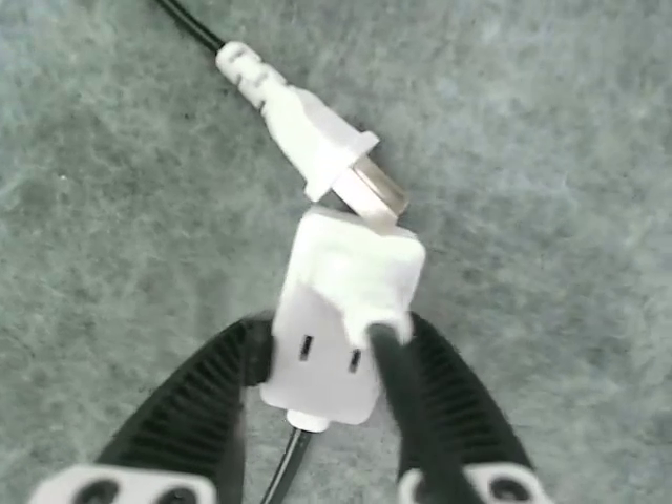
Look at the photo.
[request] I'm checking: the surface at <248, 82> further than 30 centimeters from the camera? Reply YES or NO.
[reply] NO.
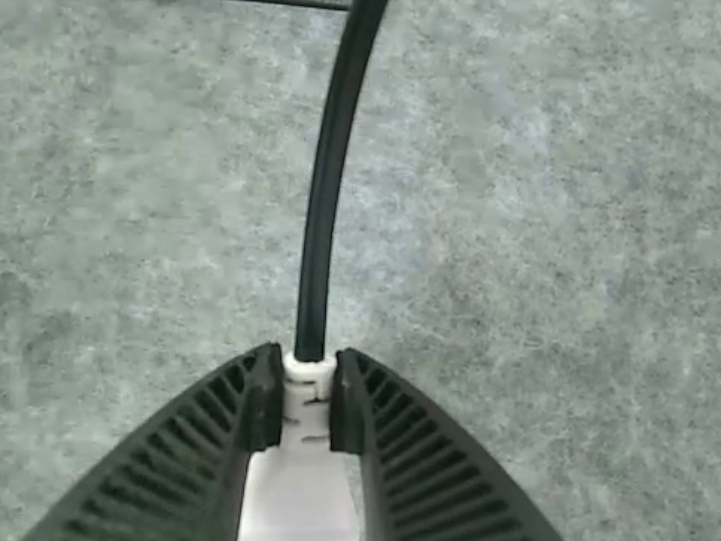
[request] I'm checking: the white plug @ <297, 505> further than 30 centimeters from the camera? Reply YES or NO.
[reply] NO.
